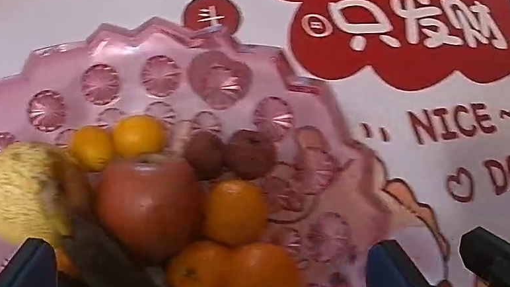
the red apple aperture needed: 61mm
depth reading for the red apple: 219mm
